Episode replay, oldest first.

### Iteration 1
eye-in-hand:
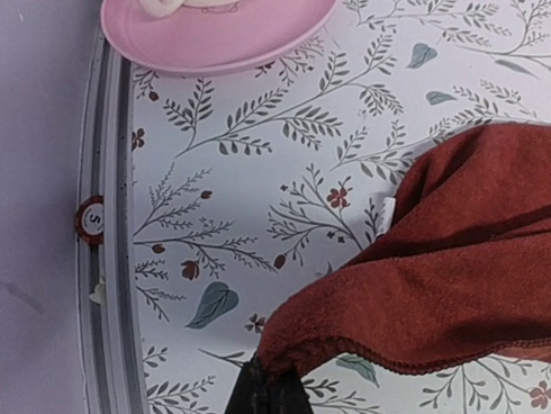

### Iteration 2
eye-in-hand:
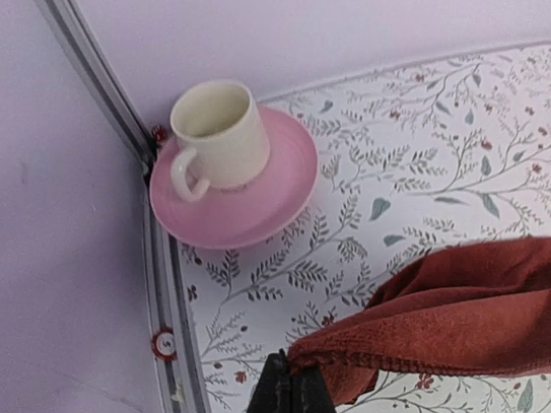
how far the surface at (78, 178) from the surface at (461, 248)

39.2 centimetres.

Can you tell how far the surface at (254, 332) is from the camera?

31.3 centimetres.

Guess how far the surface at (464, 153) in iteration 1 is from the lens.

21.8 centimetres.

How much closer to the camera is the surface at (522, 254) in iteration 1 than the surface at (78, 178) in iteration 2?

13.8 centimetres.

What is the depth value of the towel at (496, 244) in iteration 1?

18.2 centimetres.

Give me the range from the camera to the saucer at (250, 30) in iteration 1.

26.7 centimetres.

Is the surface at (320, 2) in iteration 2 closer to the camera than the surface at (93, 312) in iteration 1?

No.

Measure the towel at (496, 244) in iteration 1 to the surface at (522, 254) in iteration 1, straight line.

1.7 centimetres.

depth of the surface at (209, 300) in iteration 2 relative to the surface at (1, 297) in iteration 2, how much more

16.3 centimetres.

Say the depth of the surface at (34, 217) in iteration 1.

22.8 centimetres.

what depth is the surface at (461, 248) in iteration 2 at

30.8 centimetres.

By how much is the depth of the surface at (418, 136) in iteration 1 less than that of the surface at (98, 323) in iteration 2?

4.4 centimetres.

